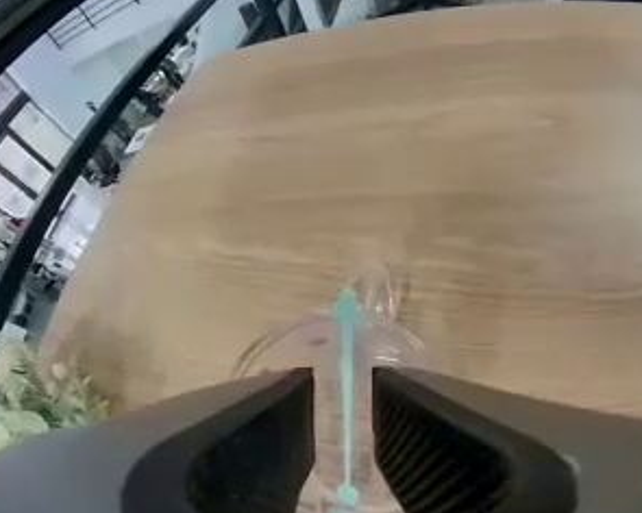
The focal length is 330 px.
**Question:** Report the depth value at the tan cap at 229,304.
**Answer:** I can't answer that: there isn't a tan cap in the photo.

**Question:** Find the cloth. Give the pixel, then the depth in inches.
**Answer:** The camera can't see the cloth from here.

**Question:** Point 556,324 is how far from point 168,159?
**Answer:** Looks like 16.7 inches.

